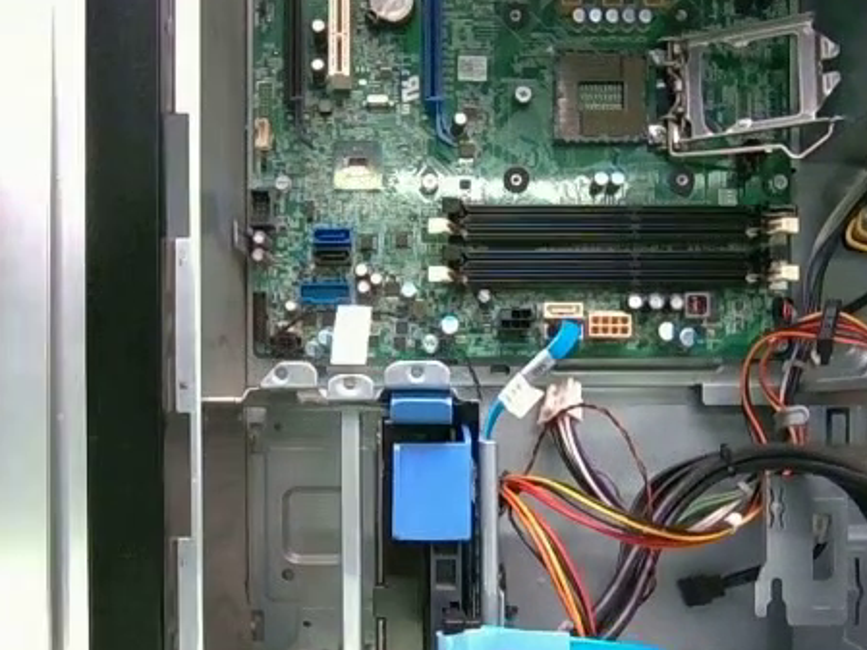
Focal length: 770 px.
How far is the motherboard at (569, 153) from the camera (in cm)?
34.4
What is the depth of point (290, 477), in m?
0.357
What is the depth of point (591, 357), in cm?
35.0
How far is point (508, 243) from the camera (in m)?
0.339
